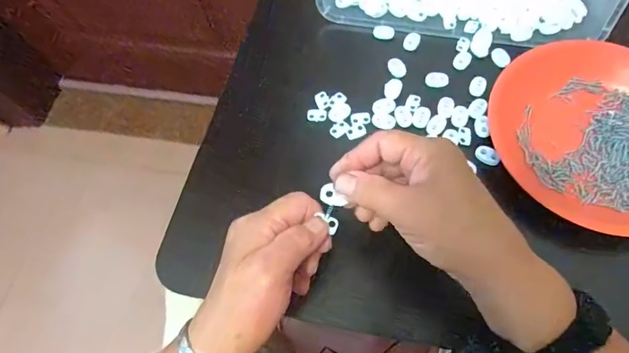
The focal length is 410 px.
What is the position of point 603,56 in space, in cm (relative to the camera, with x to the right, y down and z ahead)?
(27.9, -11.6, 37.1)

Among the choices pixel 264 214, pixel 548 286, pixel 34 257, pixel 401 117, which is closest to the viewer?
pixel 548 286

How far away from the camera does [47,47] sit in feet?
4.249

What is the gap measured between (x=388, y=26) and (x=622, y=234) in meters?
0.295

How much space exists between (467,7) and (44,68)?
52.52 inches

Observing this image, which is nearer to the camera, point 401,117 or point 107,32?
point 401,117

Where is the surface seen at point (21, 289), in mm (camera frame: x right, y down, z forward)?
(-807, 315, 1220)

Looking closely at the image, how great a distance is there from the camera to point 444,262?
23.5cm

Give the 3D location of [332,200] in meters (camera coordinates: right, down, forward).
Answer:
(0.014, 0.016, 0.283)

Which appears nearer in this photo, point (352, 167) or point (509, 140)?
point (352, 167)

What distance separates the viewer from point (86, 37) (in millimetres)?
1357

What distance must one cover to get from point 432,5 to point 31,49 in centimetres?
125.7

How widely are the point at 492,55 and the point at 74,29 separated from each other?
1.320 meters

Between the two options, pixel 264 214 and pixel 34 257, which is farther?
pixel 34 257

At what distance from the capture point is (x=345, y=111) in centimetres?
39.8

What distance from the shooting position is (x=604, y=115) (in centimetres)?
36.2

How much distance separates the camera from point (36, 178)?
1309 mm

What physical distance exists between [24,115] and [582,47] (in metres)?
1.523

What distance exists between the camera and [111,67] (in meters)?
1.451

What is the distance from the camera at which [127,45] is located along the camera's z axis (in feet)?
4.775

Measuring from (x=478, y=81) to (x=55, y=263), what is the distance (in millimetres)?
1297

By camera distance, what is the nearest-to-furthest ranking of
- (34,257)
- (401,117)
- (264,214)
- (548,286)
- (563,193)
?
(548,286)
(264,214)
(563,193)
(401,117)
(34,257)

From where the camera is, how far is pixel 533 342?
0.220 metres
